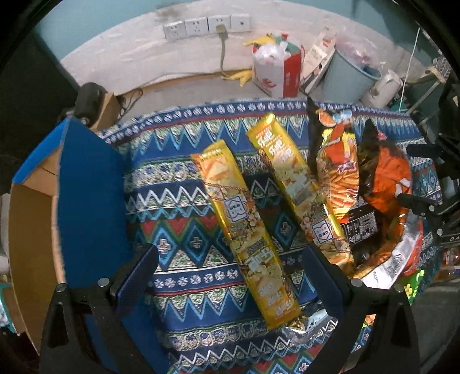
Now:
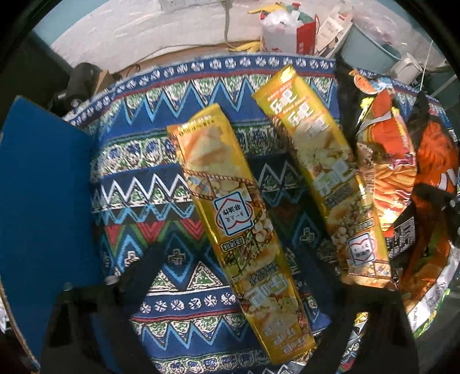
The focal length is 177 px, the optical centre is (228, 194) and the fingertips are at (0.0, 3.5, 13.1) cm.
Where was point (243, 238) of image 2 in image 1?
[242, 224]
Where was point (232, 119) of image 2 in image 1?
[233, 150]
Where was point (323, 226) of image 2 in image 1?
[294, 218]
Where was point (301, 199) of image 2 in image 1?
[280, 202]
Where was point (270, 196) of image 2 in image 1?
[259, 201]
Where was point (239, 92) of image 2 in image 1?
[237, 131]
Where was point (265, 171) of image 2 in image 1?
[254, 185]
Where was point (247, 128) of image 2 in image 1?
[242, 156]
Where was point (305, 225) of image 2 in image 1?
[283, 220]
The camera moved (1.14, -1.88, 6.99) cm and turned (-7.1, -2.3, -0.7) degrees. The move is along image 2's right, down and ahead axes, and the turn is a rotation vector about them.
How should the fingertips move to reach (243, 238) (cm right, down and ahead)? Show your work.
Same point in image 1: (242, 224)
Lens distortion: small
Corrected for the turn = (242, 224) rotated by (7.1, 2.3, 0.7) degrees = (249, 202)
Shift in y = 202 - 238 = -36 px
Pixels from centre = 202 - 194 = 8 px
Depth = (focal length * move down - pixels from centre * move ahead) / shift = (177 * (-1.88) - 8 * 6.99) / (-36) = (-332.76 - 55.92) / (-36) = -388.68 / (-36) = 10.8 cm
Right of the camera = (x - centre x) * depth / focal length = (243 - 228) * 10.8 / 177 = 0.9 cm
Down from the camera = (y - centre y) * depth / focal length = (238 - 194) * 10.8 / 177 = 2.7 cm
From the fingertips = (right, down, depth) - fingertips = (0.9, 2.7, 10.8) - (0.0, 3.5, 13.1) = (0.9, -0.8, -2.3) cm
Would the fingertips close on that exact spot? maybe
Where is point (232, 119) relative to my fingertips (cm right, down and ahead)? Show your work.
Same point in image 1: (233, 150)
Lens distortion: small
Corrected for the turn = (233, 150) rotated by (7.1, 2.3, 0.7) degrees = (241, 126)
Shift in x = 241 - 232 = 9 px, too small to triangulate
Depth: about 13.9 cm
Right of the camera: about 0.3 cm
Down from the camera: about -6.2 cm
From the fingertips = (right, down, depth) - fingertips = (0.3, -6.2, 13.9) - (0.0, 3.5, 13.1) = (0.3, -9.7, 0.8) cm
Would the fingertips close on that exact spot? no
